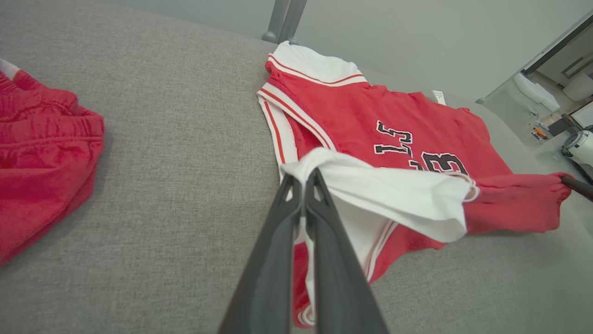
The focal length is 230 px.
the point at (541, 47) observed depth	81 centimetres
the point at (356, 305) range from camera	5 centimetres
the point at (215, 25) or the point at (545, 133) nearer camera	the point at (215, 25)
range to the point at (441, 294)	21 centimetres
